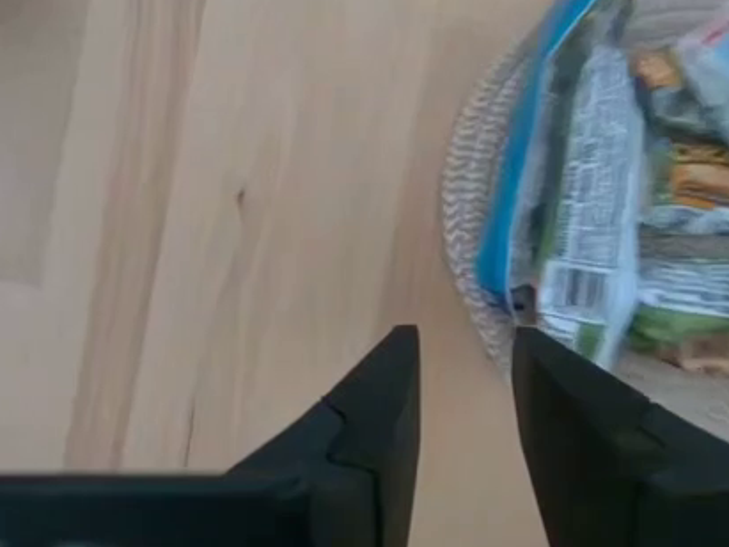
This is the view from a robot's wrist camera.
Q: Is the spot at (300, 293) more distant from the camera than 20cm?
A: Yes.
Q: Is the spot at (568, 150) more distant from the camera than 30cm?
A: No.
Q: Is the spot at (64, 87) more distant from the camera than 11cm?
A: Yes.
